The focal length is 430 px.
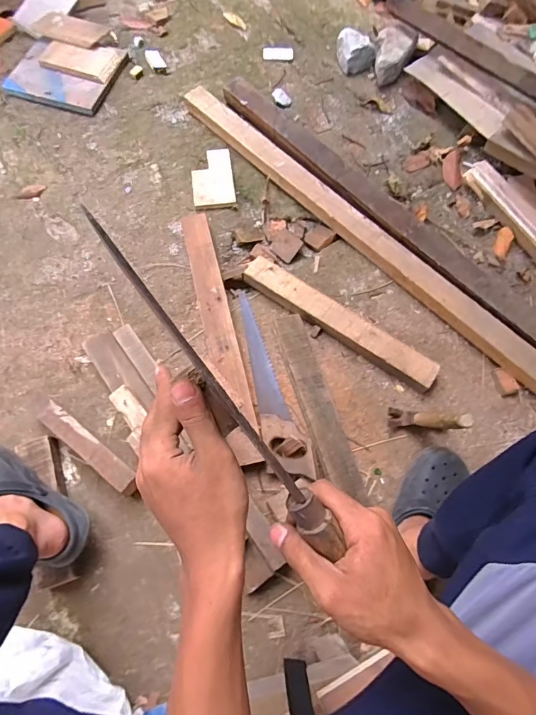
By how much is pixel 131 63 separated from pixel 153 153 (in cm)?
31.9

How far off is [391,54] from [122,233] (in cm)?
85.8

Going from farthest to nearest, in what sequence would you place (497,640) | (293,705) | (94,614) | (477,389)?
(477,389) > (94,614) > (293,705) > (497,640)

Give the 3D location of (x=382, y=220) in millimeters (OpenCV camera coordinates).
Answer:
(264, -317, 990)

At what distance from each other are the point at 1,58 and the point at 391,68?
106.7 cm

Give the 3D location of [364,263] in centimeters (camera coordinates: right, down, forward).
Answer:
(22.3, -21.8, 99.6)

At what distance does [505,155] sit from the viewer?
103.8cm

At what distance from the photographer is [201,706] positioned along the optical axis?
266 mm

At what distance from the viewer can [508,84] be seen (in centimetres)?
105.0

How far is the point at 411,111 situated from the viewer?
1172mm

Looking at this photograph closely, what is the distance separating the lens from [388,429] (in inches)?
33.86

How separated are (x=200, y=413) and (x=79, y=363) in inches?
27.22

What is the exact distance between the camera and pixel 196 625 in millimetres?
279

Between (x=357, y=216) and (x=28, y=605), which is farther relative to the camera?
(x=357, y=216)

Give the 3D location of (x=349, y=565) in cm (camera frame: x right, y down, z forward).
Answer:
(5.6, 14.2, 29.1)

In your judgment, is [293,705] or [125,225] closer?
[293,705]

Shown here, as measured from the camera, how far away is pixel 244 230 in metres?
1.02

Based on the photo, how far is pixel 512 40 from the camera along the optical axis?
3.818 feet

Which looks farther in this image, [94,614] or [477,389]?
[477,389]

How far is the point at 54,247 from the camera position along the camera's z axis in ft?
3.22

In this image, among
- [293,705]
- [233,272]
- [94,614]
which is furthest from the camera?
[233,272]

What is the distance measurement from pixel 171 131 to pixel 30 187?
380 mm

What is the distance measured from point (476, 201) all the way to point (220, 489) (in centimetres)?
105.9
